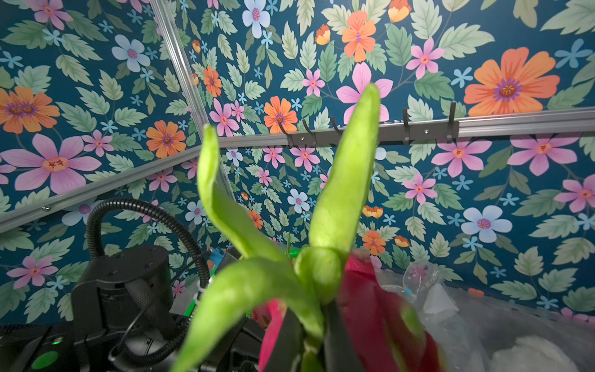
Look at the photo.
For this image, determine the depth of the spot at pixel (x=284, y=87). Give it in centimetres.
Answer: Somewhere near 55.3 cm.
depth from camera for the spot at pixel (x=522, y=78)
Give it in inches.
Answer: The camera is 13.6 in from the spot at pixel (x=522, y=78).
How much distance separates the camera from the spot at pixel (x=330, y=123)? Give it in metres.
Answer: About 0.538 m from the camera.
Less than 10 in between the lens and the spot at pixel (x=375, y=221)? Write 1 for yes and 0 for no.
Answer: 0
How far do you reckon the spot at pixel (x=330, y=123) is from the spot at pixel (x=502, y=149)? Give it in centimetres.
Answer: My estimate is 35.1 cm.
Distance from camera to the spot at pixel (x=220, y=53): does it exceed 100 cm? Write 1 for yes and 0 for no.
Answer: 0
